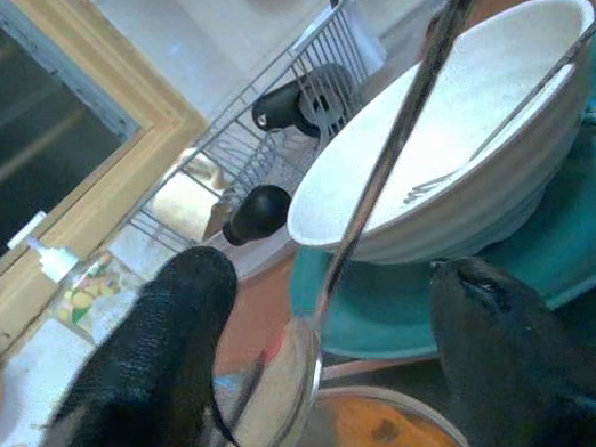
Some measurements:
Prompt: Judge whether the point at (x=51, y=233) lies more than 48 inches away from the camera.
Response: No.

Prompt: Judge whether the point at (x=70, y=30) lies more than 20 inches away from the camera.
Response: Yes.

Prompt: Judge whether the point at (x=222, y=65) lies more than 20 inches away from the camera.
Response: Yes.

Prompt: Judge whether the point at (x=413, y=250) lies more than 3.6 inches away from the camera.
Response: Yes.

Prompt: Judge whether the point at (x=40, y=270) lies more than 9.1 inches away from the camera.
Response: Yes.

